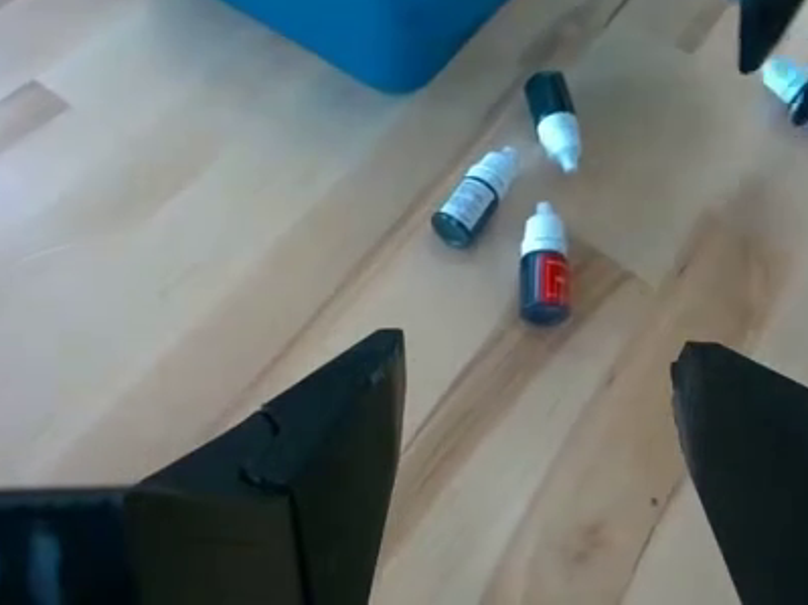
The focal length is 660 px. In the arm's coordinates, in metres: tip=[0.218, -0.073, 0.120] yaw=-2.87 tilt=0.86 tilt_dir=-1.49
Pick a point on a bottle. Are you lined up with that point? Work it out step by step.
Bottle: at (545, 264)
Where the gripper would land if lowered straight down: (437, 481)
Gap right in the picture ≈ 0.037 m
Gap up in the picture ≈ 0.077 m
Picture right, in the arm's axes = (cos(yaw), sin(yaw)) = (cos(-2.87), sin(-2.87)) = (-0.963, -0.268)
Picture up, in the arm's axes = (-sin(yaw), cos(yaw)) = (0.268, -0.963)
Move = gap right × picture right + gap up × picture up = 0.037 × (-0.963, -0.268) + 0.077 × (0.268, -0.963) = (-0.015, -0.084) m
New position = tip + move = (0.218, -0.073) + (-0.015, -0.084) = (0.203, -0.157) m
Distance to move = √((-0.015)² + (-0.084)²) = 0.085 m
Lined up (within 0.02 m)? 0.085 ≥ 0.02, so no
